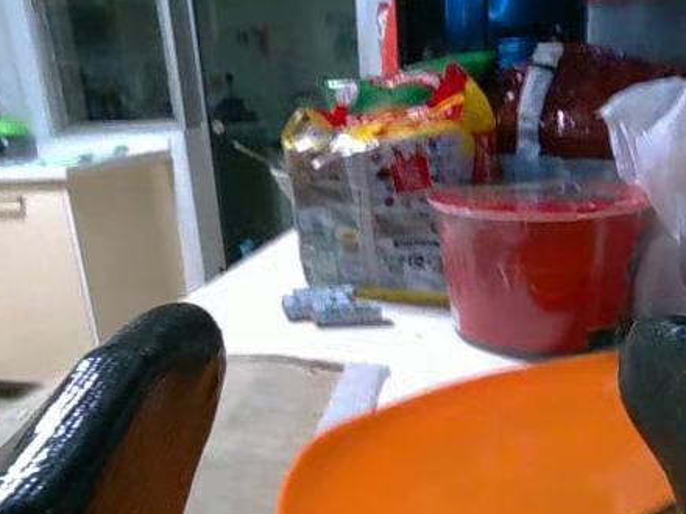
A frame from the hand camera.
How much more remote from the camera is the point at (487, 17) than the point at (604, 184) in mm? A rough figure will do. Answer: 182
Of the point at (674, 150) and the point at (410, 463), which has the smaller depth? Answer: point at (410, 463)
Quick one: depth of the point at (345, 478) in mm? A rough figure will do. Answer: 219
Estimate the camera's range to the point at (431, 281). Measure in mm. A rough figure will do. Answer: 427
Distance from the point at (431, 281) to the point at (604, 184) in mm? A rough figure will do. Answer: 127
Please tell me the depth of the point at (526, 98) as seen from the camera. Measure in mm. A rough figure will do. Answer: 426
